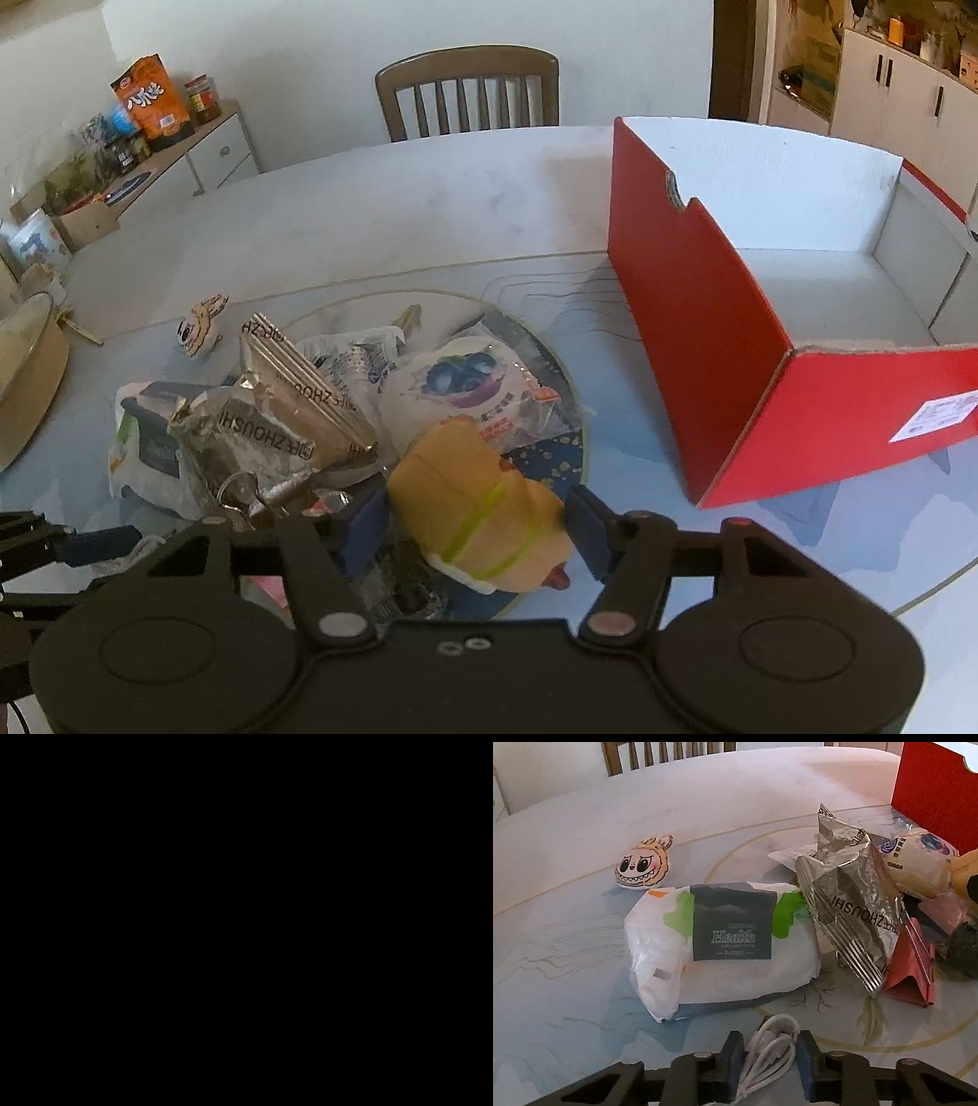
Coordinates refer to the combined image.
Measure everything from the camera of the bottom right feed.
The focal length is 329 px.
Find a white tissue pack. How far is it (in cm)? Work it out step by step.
Position in the image: (725, 945)
Opposite edges: (631, 959), (815, 931)
Size in the image = sqrt((815 - 631)^2 + (959 - 931)^2) = 186 px
True size: about 10.3 cm
Depth = focal length * true size / size in the image = 329 * 10.3 / 186 = 18.2 cm
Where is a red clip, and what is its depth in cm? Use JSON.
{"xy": [909, 967], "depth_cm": 17.7}
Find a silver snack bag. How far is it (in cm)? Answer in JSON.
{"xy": [854, 905], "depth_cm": 16.8}
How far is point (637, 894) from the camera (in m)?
0.250
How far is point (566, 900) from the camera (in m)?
0.246
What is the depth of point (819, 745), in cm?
118.1
